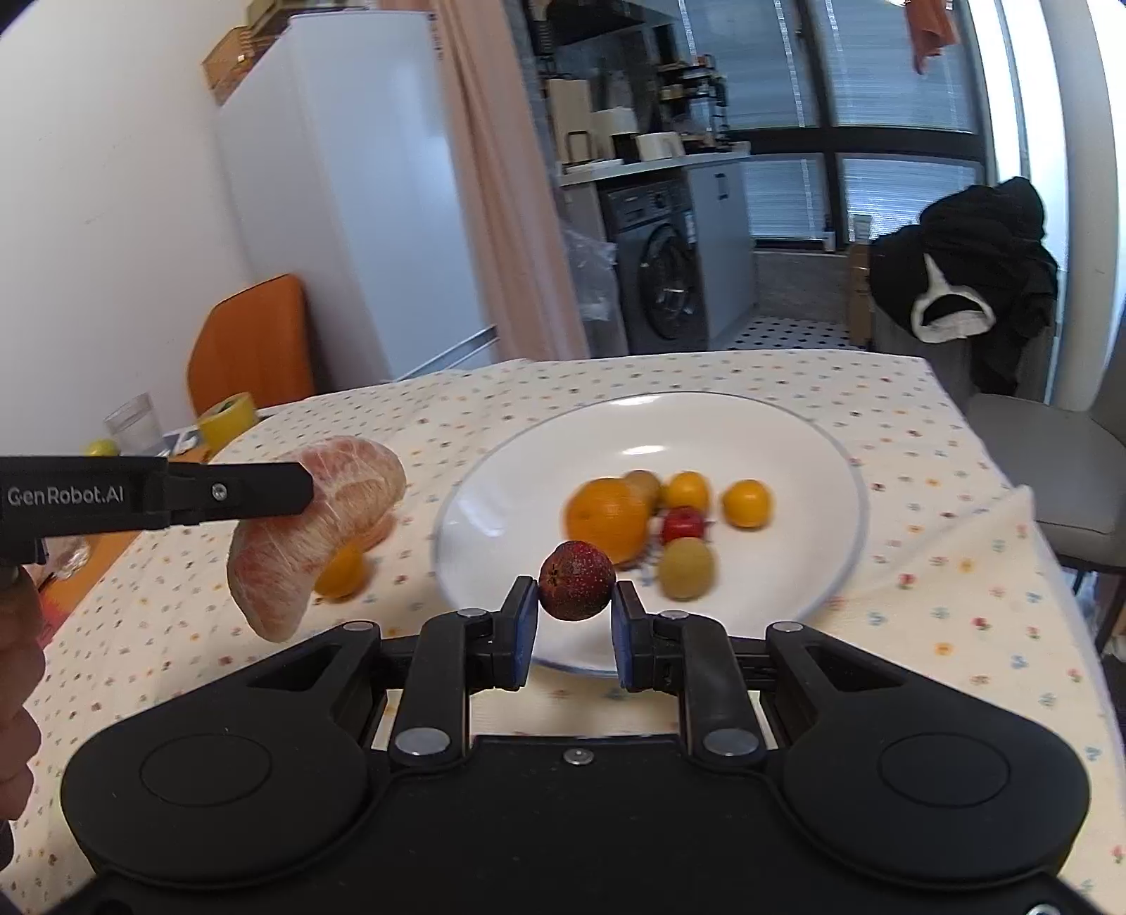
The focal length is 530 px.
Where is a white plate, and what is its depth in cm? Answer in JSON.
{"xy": [498, 526], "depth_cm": 27.7}
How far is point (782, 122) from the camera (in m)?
2.074
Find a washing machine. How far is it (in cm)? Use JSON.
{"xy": [651, 226], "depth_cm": 167.3}
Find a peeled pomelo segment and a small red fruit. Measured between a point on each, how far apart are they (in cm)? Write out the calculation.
Peeled pomelo segment: pixel (275, 560), depth ≈ 15.7 cm
Small red fruit: pixel (682, 522), depth ≈ 24.1 cm
Offset in the image plane ≈ 15.2 cm
Depth offset = 24.1 − 15.7 = 8.4 cm
Straight-line distance = √(offset in the image plane² + depth offset²) = √(15.2² + 8.4²) = 17.4 cm
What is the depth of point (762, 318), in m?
2.551
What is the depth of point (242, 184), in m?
1.000
